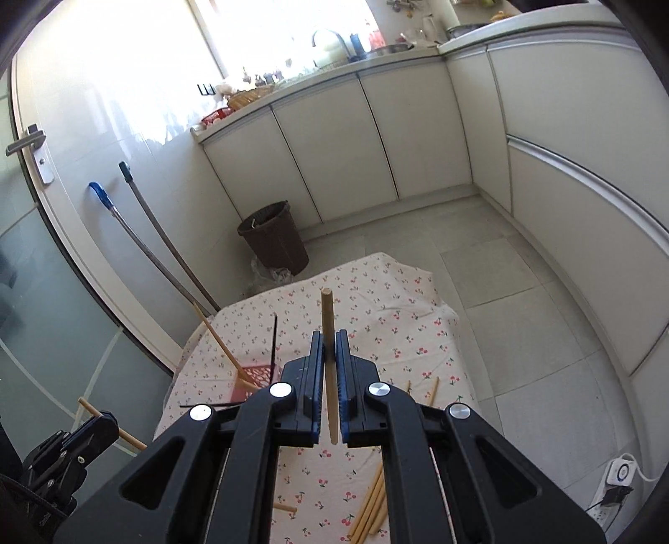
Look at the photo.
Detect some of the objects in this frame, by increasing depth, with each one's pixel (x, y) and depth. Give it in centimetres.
wicker basket: [237, 101]; 98.9 cm
brown trash bin: [271, 232]; 102.1 cm
clear plastic bag: [264, 279]; 113.2 cm

